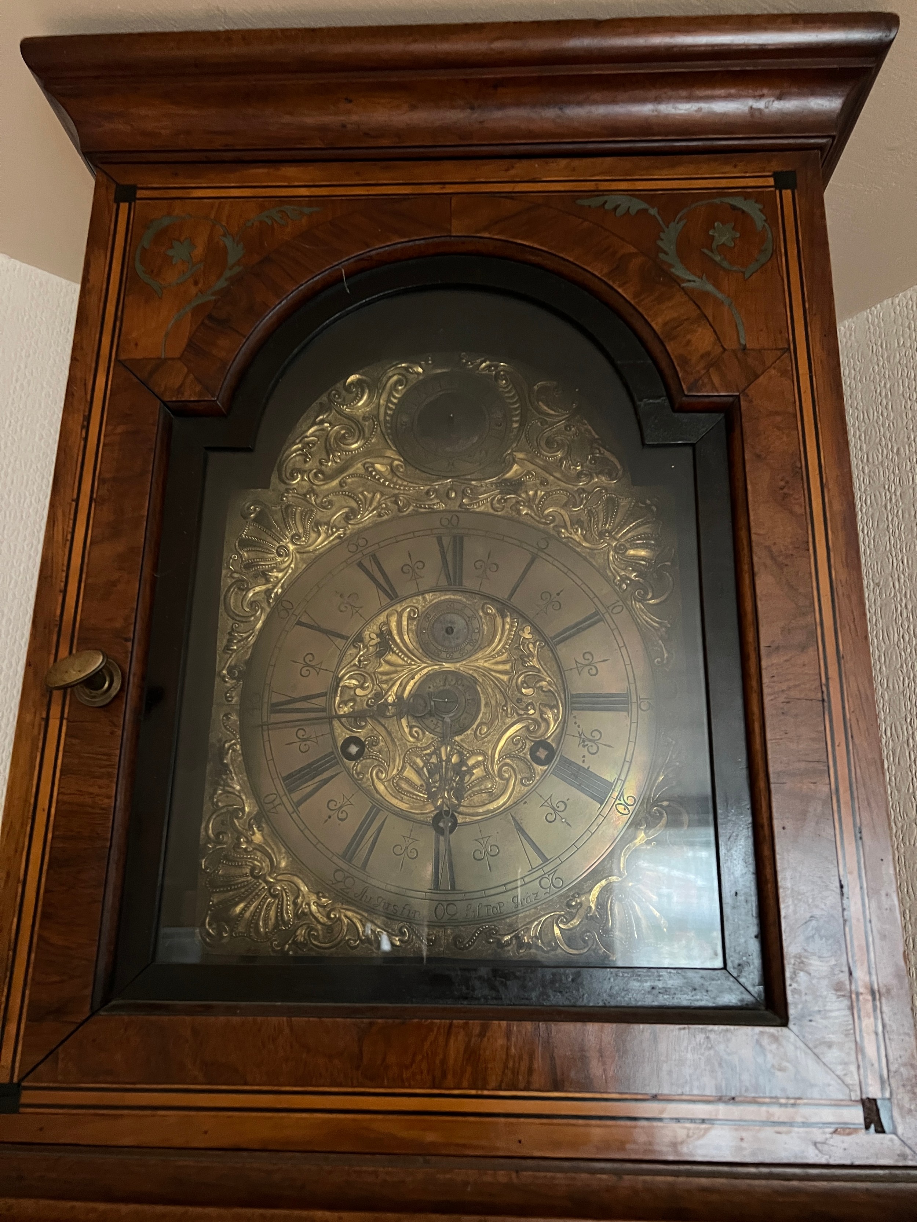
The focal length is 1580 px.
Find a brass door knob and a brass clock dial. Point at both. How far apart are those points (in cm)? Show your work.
Brass door knob: pixel (87, 676), depth ~ 94.9 cm
Brass clock dial: pixel (445, 668), depth ~ 101.7 cm
Difference in the image plane ~ 21.5 cm
Depth difference = 101.7 - 94.9 = 6.8 cm
Straight-line distance = sqrt(difference in the image plane**2 + depth difference**2) = sqrt(21.5**2 + 6.8**2) = 22.5 cm
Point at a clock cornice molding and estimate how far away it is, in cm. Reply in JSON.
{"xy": [468, 85], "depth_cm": 108.2}
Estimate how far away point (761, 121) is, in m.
1.087
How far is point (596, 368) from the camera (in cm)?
106.7
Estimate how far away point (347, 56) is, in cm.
107.2
